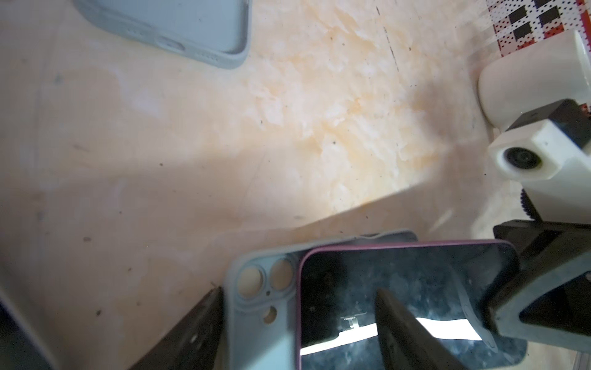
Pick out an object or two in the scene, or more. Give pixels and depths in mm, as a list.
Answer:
- dark screen (399,289): 118 mm

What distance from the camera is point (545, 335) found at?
0.124 meters

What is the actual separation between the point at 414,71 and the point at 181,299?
0.265 metres

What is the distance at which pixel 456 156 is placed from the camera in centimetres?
23.8

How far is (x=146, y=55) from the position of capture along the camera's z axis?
9.7 cm

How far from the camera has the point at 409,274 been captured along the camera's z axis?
0.121 m

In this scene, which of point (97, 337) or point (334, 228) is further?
point (334, 228)

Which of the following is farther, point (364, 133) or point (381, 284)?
point (364, 133)

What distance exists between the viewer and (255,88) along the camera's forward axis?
123 mm

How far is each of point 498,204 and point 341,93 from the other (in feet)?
0.929

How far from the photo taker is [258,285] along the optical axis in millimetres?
106

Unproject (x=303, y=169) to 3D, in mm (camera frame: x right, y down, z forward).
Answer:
(2, -8, 132)

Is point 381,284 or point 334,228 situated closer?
point 381,284

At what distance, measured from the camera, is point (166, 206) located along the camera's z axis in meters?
0.093

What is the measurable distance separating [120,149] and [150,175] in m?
0.015

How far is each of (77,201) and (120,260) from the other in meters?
0.026

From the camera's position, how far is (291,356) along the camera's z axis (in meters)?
0.104

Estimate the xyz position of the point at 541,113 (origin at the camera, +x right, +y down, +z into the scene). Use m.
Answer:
(0.167, -0.045, 0.144)
